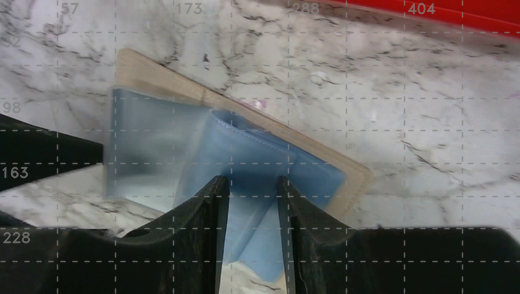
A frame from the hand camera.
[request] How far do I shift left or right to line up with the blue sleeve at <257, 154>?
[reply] Right by 0.3 cm
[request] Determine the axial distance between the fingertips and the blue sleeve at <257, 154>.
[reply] About 0.7 cm
